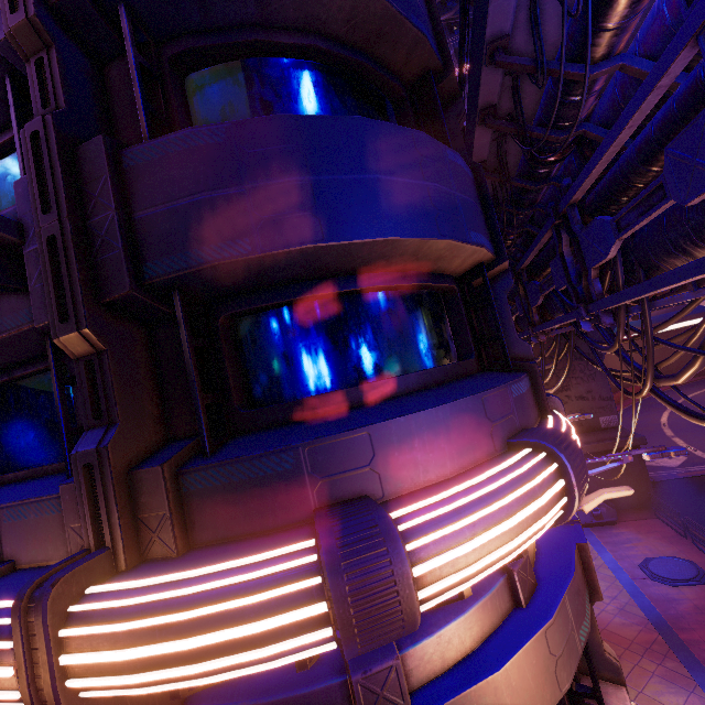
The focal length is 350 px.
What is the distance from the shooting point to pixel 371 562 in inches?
90.0

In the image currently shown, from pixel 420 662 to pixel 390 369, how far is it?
2733mm

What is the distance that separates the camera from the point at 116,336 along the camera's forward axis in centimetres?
324

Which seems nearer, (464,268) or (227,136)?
(227,136)

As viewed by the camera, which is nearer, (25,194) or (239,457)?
(239,457)

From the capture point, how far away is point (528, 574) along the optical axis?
13.1 ft

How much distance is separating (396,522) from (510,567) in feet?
7.17

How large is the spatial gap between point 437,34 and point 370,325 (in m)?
4.88

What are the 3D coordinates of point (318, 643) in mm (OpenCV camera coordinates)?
(-218, 1892, 2289)

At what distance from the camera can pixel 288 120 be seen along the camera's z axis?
3.33 metres

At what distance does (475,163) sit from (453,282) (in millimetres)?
2309

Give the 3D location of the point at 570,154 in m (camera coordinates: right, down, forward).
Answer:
(5.17, -4.70, 8.38)

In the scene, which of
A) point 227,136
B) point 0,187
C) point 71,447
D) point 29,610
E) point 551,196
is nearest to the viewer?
point 29,610

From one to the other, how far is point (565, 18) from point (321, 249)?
4.21m

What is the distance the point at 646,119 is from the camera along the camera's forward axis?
5.84 m

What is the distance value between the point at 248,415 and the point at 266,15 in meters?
4.40

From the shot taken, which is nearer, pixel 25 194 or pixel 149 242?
pixel 149 242

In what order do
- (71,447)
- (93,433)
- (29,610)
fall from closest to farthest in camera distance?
(29,610) < (93,433) < (71,447)

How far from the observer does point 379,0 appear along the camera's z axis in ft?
13.6

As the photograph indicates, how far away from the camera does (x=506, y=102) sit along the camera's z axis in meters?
7.00

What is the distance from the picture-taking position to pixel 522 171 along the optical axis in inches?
337

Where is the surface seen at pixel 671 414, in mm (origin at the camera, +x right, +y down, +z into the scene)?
(33558, 6549, 37094)

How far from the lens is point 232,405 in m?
3.57
